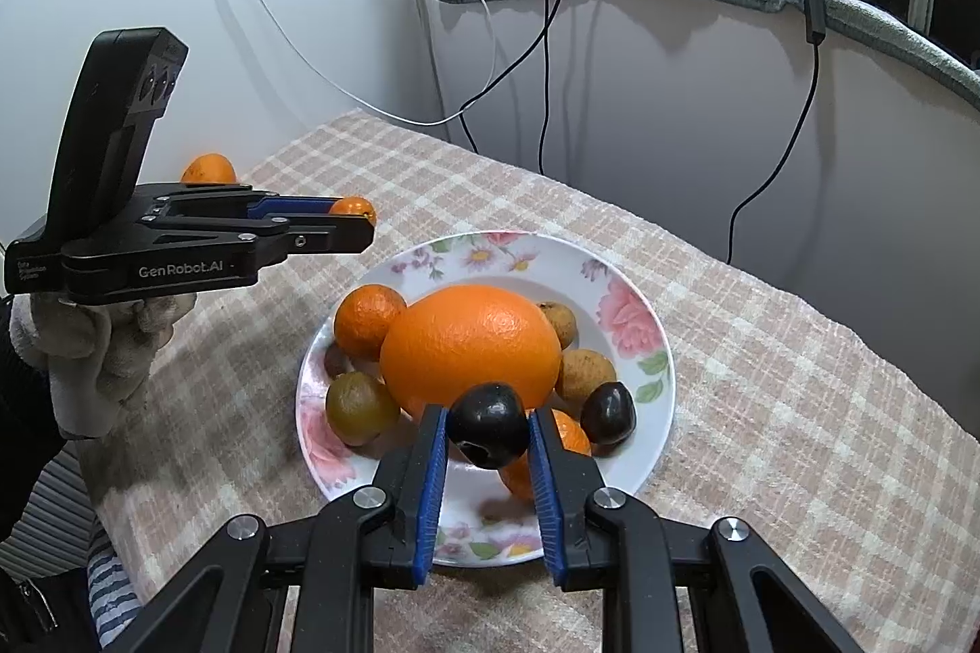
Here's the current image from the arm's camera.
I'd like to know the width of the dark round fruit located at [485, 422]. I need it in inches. ~0.8 in.
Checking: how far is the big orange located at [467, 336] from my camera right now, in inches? ~6.2 in.
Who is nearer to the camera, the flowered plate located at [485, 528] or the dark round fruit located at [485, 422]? The dark round fruit.
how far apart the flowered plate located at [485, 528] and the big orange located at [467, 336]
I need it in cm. ~7.7 cm.
